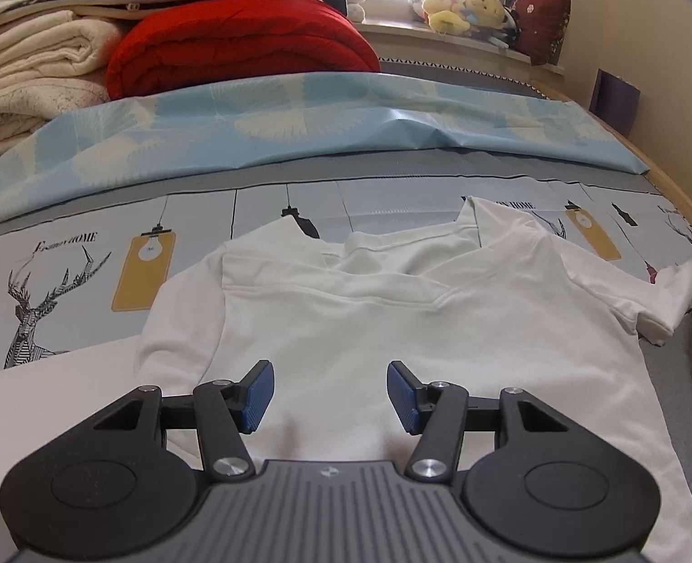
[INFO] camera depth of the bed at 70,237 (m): 0.345
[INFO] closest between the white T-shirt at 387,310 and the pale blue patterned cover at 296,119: white T-shirt
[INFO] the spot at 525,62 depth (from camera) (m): 1.025
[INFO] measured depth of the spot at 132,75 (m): 0.472
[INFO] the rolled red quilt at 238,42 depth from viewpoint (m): 0.488
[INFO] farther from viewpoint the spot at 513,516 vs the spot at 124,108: spot at 124,108
